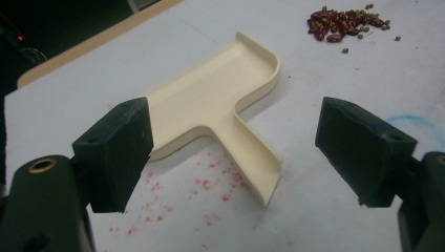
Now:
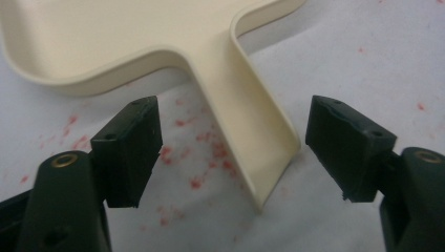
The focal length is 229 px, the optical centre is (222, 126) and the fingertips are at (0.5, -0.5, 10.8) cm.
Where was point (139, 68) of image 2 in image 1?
[185, 139]
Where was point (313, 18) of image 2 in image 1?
[282, 93]
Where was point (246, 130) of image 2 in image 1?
[251, 162]
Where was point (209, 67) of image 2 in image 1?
[225, 131]
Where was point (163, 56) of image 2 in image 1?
[198, 129]
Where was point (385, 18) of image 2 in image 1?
[326, 84]
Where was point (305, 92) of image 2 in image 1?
[284, 134]
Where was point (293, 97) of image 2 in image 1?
[277, 138]
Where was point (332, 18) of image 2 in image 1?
[293, 91]
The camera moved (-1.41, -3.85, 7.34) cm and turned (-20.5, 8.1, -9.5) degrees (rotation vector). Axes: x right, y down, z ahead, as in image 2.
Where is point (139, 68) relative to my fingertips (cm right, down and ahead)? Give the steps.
Match in image 1: (185, 139)
Lens distortion: small
With the camera's turn undone = (185, 139) rotated by (20.5, -8.1, 9.5) degrees = (153, 44)
Shift in y = 44 − 68 = -24 px
Pixels from centre = 44 − 126 = -82 px
Depth = (focal length × move down − pixels from centre × move ahead) / shift = (229 × (-3.85) − (-82) × 7.34) / (-24) = (-881.65 − (-601.88)) / (-24) = -279.77 / (-24) = 11.7 cm
Right of the camera = (x − centre x) × depth / focal length = (139 − 222) × 11.7 / 229 = -4.2 cm
Down from the camera = (y − centre y) × depth / focal length = (68 − 126) × 11.7 / 229 = -3.0 cm
From the fingertips = (right, down, depth) − fingertips = (-4.2, -3.0, 11.7) − (0.5, -0.5, 10.8) = (-4.7, -2.5, 0.9) cm
Between the fingers? no
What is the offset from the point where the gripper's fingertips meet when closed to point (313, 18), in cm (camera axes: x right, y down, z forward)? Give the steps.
Match in image 1: (282, 93)
Lens distortion: small
With the camera's turn undone = (282, 93) rotated by (20.5, -8.1, 9.5) degrees = (265, 13)
Shift in x = 265 − 313 = -48 px
Pixels from centre = 265 − 222 = 43 px
Depth = (focal length × move right − pixels from centre × move ahead) / shift = (229 × (-1.41) − 43 × 7.34) / (-48) = (-322.89 − 315.62) / (-48) = -638.51 / (-48) = 13.3 cm
Right of the camera = (x − centre x) × depth / focal length = (313 − 222) × 13.3 / 229 = 5.3 cm
Down from the camera = (y − centre y) × depth / focal length = (18 − 126) × 13.3 / 229 = -6.3 cm
From the fingertips = (right, down, depth) − fingertips = (5.3, -6.3, 13.3) − (0.5, -0.5, 10.8) = (4.8, -5.8, 2.5) cm
Between the fingers? no
